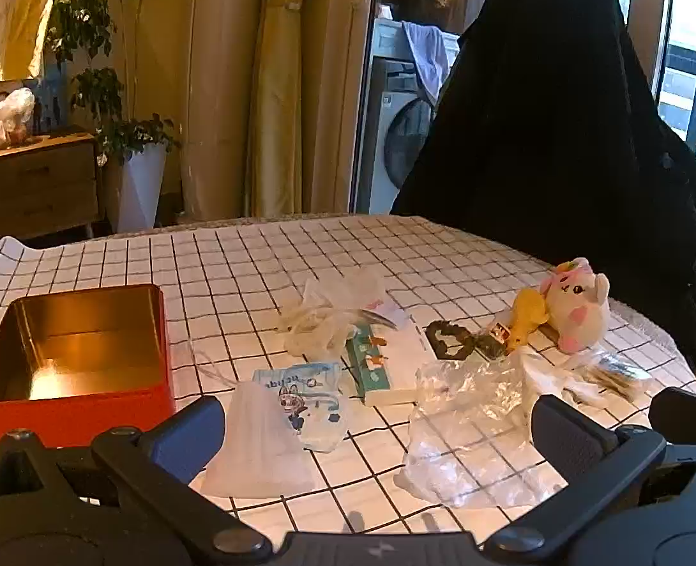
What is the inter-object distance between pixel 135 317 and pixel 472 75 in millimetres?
876

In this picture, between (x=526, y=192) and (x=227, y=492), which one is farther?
(x=526, y=192)

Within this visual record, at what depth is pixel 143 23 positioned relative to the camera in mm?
1690

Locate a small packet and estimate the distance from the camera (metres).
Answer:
[620,370], 0.481 metres

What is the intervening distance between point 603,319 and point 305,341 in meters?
0.360

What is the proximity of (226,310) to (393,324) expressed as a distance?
21.2cm

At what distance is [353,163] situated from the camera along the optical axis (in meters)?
1.937

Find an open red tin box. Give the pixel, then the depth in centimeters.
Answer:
(77, 363), 46.9 centimeters

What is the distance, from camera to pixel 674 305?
0.784m

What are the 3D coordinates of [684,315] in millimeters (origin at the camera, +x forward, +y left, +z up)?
(763, -652, -64)

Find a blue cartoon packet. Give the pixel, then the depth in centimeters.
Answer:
(311,393), 44.9 centimeters

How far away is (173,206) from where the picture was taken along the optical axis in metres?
2.170

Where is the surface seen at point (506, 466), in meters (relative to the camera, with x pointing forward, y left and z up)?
(0.387, -0.139, -0.164)

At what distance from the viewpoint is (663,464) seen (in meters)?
0.076

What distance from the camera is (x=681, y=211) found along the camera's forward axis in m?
0.806

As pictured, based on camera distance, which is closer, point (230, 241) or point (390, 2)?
point (230, 241)

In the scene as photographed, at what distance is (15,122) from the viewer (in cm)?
143.9

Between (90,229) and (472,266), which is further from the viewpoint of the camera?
(90,229)

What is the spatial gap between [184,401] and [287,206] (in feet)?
5.263

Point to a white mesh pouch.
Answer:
[255, 441]

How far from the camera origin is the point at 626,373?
47.8cm

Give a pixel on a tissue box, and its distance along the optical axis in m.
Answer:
(390, 363), 0.480 m

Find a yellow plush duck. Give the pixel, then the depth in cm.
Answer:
(527, 313), 57.8 cm
